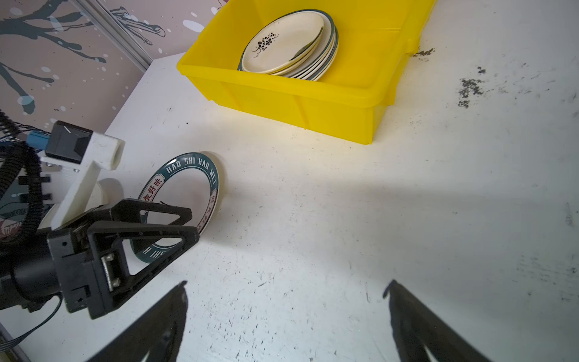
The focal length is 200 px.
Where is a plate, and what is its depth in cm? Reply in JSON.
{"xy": [282, 43], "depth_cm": 37.8}
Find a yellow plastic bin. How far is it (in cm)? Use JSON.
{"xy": [338, 106], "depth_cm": 23.0}
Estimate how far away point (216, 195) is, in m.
0.316
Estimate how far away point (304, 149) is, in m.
0.313
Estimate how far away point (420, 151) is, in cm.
25.2
